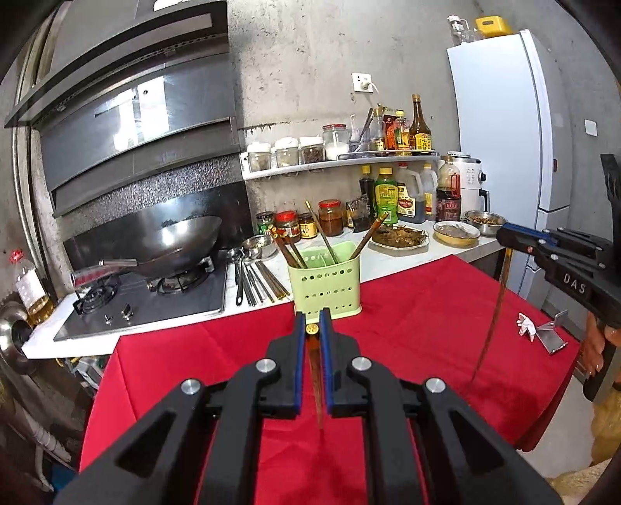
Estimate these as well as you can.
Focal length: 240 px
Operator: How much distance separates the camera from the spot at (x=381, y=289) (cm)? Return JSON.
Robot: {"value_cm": 56.6}
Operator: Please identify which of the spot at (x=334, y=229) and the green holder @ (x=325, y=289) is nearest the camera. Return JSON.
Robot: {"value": "green holder @ (x=325, y=289)"}
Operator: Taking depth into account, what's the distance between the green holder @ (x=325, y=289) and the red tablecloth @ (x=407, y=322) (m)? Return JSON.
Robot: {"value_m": 0.181}
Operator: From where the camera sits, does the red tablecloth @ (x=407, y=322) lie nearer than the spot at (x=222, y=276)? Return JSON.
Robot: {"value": true}
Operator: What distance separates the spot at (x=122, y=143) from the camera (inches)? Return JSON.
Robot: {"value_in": 23.0}
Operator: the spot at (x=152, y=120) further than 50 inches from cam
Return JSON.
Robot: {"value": false}
